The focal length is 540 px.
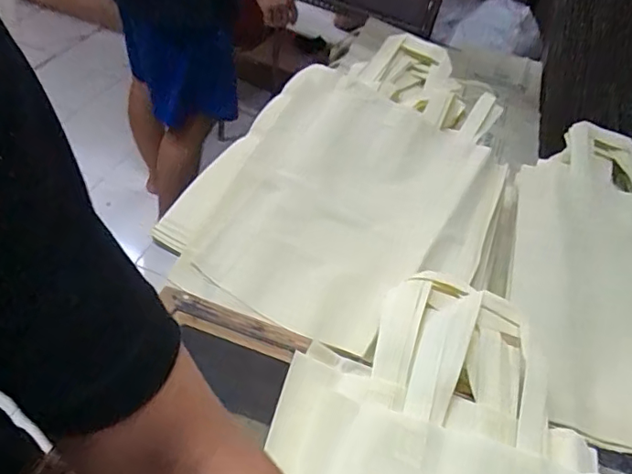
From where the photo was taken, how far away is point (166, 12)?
145.1 centimetres

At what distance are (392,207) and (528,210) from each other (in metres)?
0.222

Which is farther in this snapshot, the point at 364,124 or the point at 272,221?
the point at 364,124

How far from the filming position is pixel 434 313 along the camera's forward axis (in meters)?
0.570

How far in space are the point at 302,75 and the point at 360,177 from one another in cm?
20.7

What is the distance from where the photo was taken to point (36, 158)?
0.796 feet

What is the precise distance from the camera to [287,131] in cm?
78.1

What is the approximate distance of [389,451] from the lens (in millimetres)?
448

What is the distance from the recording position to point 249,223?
2.263 feet

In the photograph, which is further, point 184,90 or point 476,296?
point 184,90

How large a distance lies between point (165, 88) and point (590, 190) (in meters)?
1.184

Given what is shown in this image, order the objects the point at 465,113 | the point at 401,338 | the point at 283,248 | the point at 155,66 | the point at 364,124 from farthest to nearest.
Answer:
the point at 155,66
the point at 465,113
the point at 364,124
the point at 283,248
the point at 401,338

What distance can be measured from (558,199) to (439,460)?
493 mm

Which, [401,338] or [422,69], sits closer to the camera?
[401,338]

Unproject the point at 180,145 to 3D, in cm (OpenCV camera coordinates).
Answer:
(-38.9, -26.2, 159.2)

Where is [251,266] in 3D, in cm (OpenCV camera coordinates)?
(-7.5, 3.5, 63.7)

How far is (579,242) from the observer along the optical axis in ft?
2.346

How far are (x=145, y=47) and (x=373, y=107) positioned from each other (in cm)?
94.5

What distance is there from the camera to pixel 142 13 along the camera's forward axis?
1466 millimetres

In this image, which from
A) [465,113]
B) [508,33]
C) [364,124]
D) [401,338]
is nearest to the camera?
[401,338]

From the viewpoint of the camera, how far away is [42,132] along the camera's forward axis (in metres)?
0.238

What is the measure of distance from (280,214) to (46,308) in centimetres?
45.3

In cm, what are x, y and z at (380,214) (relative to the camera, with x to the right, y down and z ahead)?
(8.6, -3.0, 72.3)
